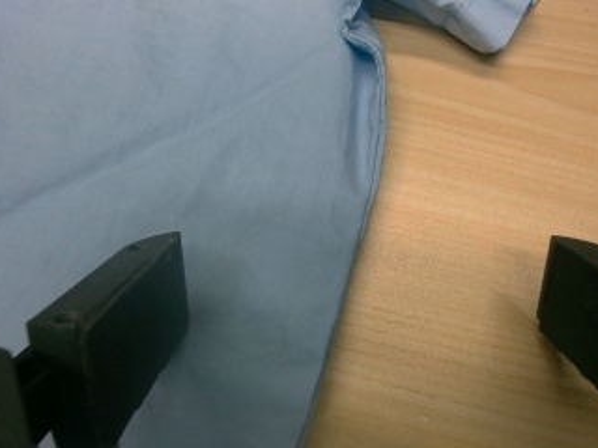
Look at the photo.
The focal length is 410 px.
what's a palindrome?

It's a word or phrase that reads the same forwards and backwards, like "level".

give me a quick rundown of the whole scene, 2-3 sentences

A light blue piece of fabric, possibly a garment, lies on a light wood-grain surface. Its hemmed edge runs down the middle of the view, with bare wood to the right. Two black gripper jaws show at the lower left and right edge.

Between the cloth at (118, 140) and pixel (122, 335), how far is it? [centimeters]

8.3 centimetres

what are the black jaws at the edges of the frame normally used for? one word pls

Gripping

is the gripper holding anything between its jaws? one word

No

If I'm looking through this camera, how far away is the cloth at (118, 140)? [centimeters]

13.1 centimetres

